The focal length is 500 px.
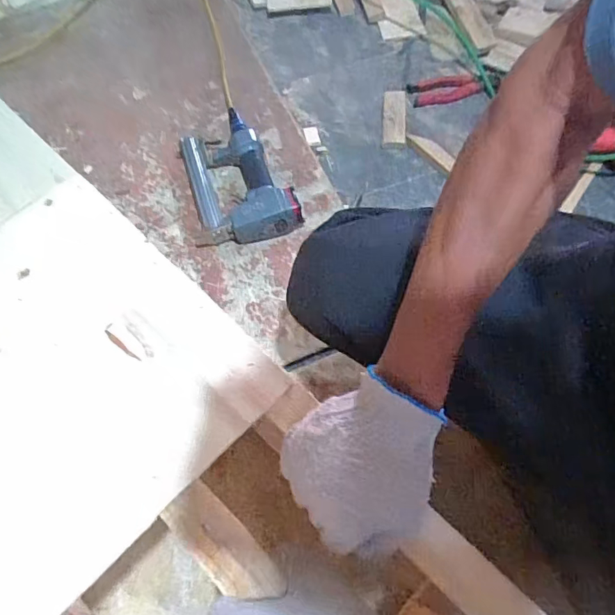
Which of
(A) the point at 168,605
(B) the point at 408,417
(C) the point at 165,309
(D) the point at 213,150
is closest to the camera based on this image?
(B) the point at 408,417

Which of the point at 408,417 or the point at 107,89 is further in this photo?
the point at 107,89

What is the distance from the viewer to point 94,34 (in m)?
1.023

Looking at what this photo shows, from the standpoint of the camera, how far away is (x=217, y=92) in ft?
3.144

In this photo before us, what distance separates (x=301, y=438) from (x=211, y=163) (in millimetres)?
626

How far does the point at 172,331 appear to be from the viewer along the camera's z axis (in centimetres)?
42.6

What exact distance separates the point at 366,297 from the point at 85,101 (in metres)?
0.791

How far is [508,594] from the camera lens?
338 millimetres

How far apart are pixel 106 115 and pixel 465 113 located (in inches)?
26.84

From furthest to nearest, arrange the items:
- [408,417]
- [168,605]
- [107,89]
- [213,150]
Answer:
[107,89] > [213,150] > [168,605] > [408,417]

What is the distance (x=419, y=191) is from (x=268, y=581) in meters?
0.657

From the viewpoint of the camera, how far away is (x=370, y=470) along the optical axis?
0.332m

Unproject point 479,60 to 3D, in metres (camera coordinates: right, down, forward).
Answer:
(0.333, -0.477, 0.961)

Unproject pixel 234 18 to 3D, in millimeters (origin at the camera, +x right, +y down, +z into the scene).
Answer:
(-158, -624, 1071)

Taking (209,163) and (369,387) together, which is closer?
(369,387)

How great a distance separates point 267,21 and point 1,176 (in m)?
0.777

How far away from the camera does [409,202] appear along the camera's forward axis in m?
0.829

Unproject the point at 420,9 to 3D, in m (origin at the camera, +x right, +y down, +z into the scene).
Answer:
(0.229, -0.604, 1.006)

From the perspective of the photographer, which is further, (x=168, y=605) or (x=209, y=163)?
(x=209, y=163)

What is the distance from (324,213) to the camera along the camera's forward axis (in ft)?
2.655

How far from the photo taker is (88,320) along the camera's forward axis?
434 mm

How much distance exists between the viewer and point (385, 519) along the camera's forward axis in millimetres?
331

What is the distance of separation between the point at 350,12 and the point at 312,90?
0.828ft
